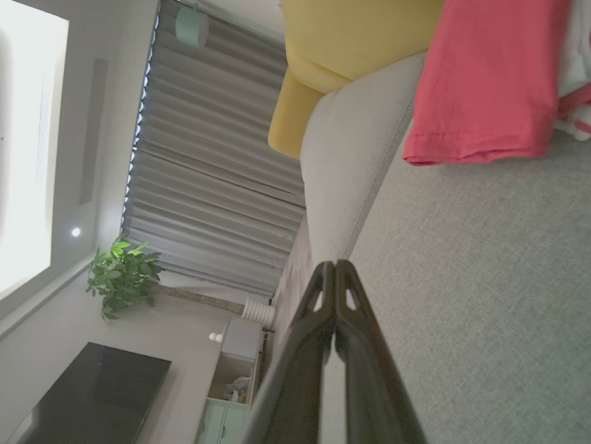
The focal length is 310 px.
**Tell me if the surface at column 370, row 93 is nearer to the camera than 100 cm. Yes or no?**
Yes.

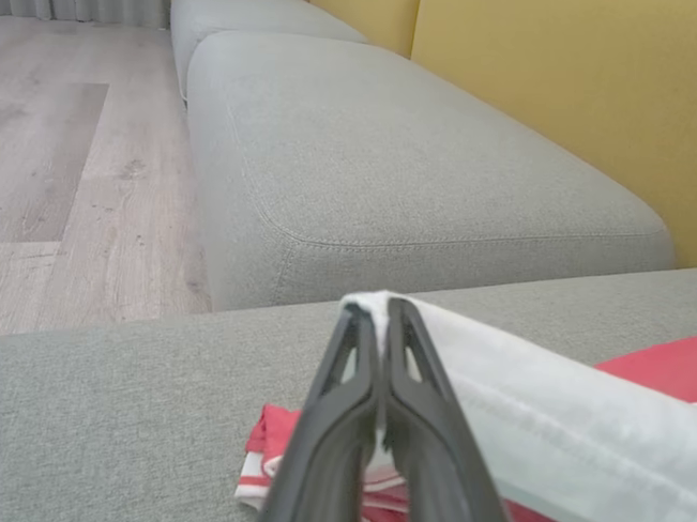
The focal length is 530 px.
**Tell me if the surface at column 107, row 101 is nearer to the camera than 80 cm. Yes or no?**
No.

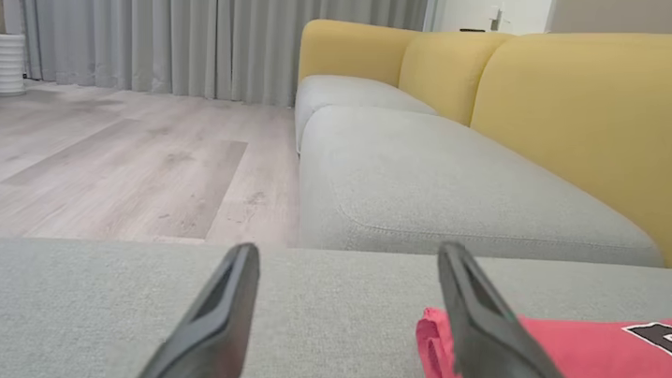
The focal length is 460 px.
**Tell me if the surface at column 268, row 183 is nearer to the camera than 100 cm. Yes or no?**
No.

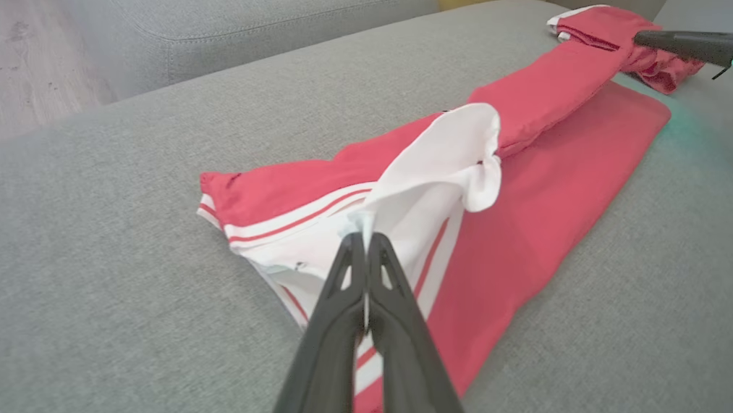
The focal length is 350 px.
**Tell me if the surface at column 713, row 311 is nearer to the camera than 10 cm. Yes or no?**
No.

